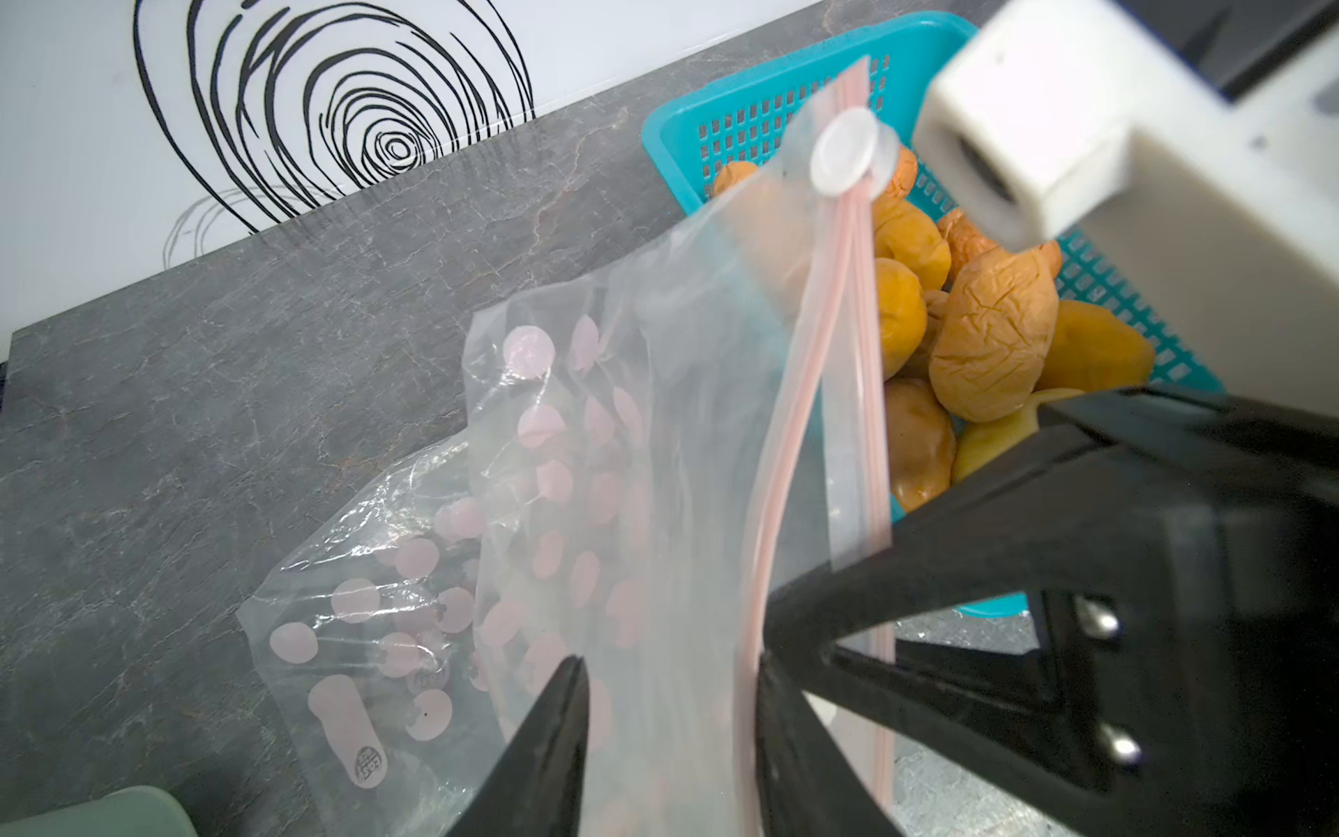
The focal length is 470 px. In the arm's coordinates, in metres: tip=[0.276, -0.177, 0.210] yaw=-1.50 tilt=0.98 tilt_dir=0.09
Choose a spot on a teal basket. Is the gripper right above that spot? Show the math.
Teal basket: at (718, 126)
Where the gripper would land: (676, 695)
Gap right in the image ≈ 0.039 m
Gap up in the image ≈ 0.346 m
Image right, in the arm's axes = (cos(yaw), sin(yaw)) = (cos(-1.50), sin(-1.50)) = (0.071, -0.997)
Image up, in the arm's axes = (-sin(yaw), cos(yaw)) = (0.997, 0.071)
Move = gap right · image right + gap up · image up = 0.039 · (0.071, -0.997) + 0.346 · (0.997, 0.071) = (0.348, -0.014) m
Goal = tip + move = (0.276, -0.177) + (0.348, -0.014) = (0.624, -0.191) m
Length of the move = √(0.348² + (-0.014)²) = 0.348 m
Lined up (within 0.02 m)? 0.348 ≥ 0.02, so no
